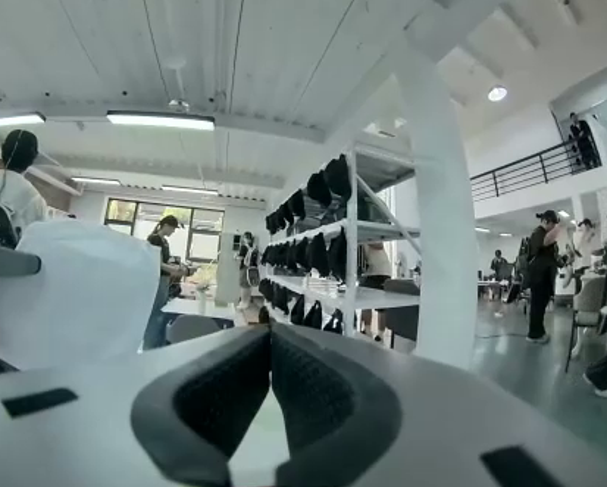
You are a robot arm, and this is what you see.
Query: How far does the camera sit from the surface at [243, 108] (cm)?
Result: 213.1 centimetres
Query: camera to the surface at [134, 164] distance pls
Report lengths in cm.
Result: 325.9 centimetres
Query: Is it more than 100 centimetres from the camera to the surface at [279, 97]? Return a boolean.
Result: true
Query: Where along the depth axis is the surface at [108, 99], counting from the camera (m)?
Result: 1.616 metres
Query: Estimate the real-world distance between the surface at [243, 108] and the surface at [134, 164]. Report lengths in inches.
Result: 108.1 inches
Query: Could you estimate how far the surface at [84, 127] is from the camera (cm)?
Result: 198.8 centimetres
